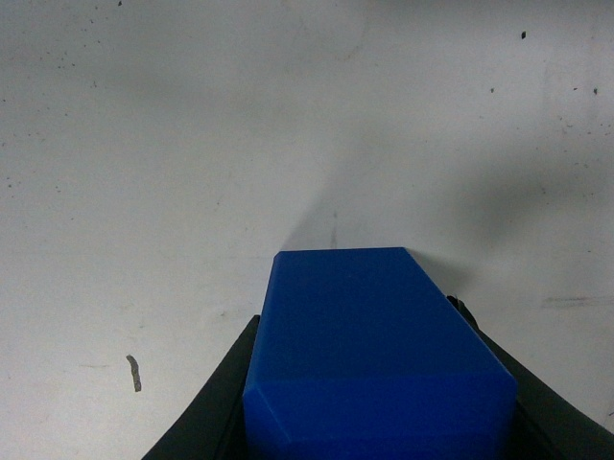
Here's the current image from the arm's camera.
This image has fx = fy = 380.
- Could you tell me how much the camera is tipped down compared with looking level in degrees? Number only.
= 75
